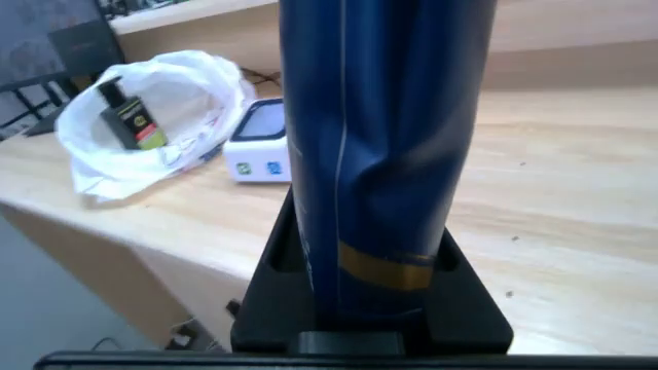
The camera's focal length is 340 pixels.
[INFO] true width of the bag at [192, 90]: 0.305 m.
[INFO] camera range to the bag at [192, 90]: 0.677 m.
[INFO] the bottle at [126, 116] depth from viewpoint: 0.562 m.
